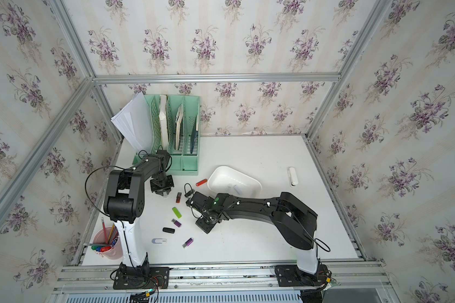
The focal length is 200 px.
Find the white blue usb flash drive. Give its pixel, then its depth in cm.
(237, 188), 99.4 cm
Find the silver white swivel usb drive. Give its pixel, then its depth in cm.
(162, 240), 83.1 cm
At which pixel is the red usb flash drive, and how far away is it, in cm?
(201, 182), 101.8 cm
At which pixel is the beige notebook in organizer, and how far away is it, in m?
(177, 129), 1.032 m
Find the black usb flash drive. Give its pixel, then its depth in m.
(171, 231), 0.862 m
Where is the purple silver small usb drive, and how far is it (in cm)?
(177, 223), 88.5 cm
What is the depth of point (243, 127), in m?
1.246
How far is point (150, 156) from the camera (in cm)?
75.1
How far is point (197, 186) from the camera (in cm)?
100.3
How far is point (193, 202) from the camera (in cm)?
69.5
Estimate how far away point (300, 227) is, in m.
0.486
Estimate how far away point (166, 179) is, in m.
0.878
